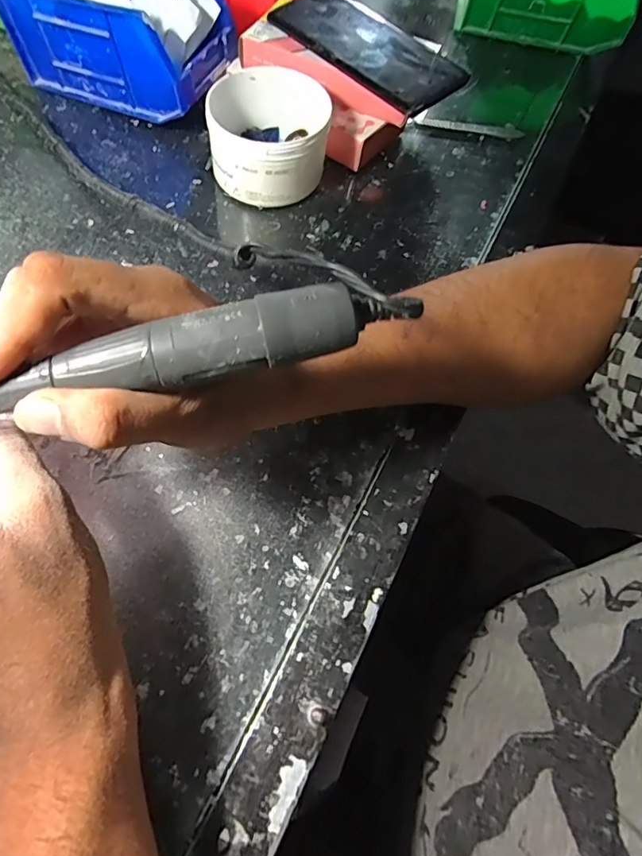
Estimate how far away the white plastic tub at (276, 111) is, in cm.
38.7
